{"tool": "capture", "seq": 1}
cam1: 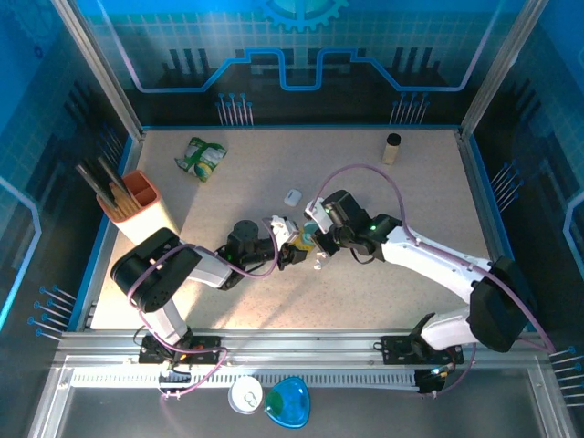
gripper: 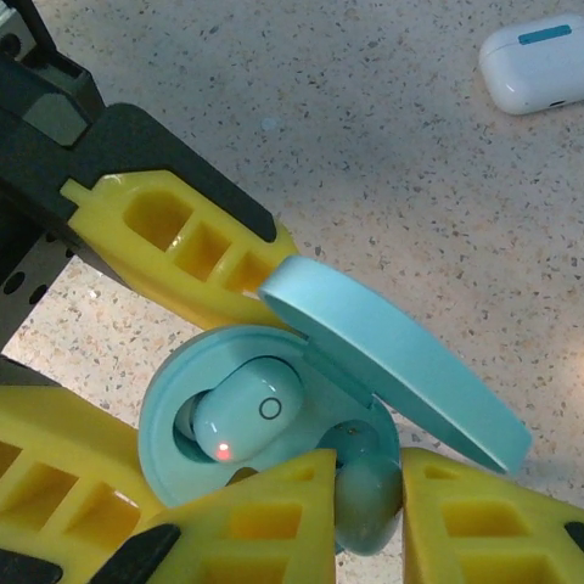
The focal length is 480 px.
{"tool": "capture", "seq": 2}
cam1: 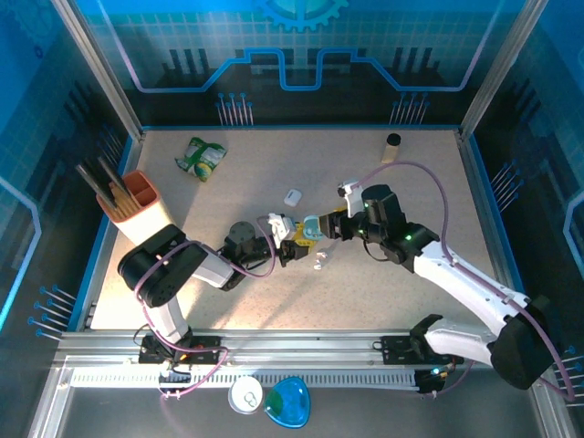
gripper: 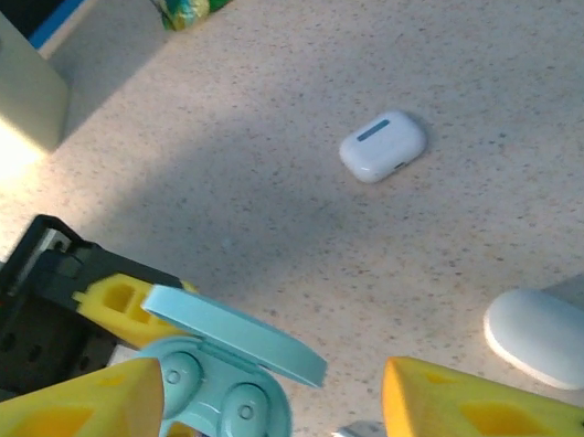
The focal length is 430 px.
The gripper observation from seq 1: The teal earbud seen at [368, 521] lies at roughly 81 millimeters from the camera.
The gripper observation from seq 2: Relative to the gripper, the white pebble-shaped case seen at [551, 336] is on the right.
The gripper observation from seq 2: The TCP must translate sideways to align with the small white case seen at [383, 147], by 83 millimeters right.
